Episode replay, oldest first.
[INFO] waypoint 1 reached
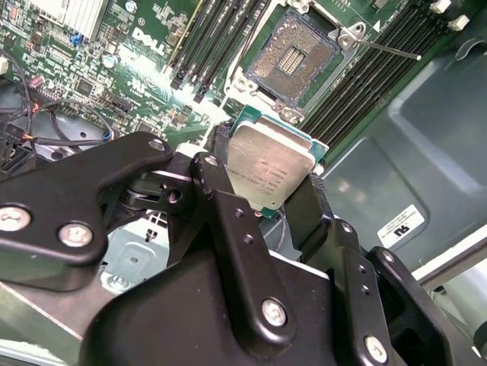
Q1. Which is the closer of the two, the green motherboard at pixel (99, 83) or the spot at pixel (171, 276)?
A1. The spot at pixel (171, 276)

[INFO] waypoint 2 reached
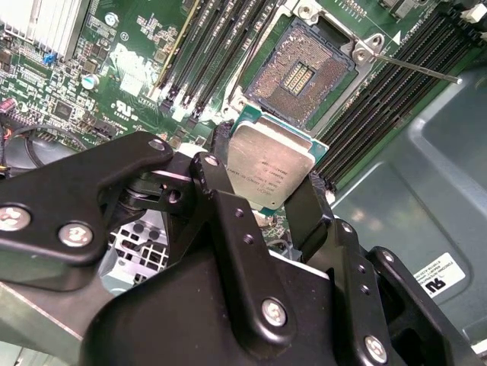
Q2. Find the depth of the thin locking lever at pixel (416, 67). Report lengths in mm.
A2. 156 mm

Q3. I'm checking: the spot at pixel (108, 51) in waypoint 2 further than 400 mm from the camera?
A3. No

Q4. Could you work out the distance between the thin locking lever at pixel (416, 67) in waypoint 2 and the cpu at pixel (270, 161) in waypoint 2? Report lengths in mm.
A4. 92 mm

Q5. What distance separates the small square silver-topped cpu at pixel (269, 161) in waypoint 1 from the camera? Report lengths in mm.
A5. 148 mm

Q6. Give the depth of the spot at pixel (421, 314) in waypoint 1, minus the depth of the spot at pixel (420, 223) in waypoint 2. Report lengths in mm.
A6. -86 mm

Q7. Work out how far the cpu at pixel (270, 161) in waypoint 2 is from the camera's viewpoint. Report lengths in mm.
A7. 149 mm

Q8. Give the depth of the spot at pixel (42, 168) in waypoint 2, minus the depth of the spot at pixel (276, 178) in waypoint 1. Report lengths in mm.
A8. -80 mm

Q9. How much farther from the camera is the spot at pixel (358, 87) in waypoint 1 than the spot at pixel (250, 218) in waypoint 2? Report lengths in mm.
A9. 157 mm

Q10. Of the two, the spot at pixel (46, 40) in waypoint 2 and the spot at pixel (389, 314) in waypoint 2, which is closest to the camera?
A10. The spot at pixel (389, 314) in waypoint 2

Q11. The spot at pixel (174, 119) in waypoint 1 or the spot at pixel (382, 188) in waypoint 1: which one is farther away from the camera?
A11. The spot at pixel (174, 119) in waypoint 1

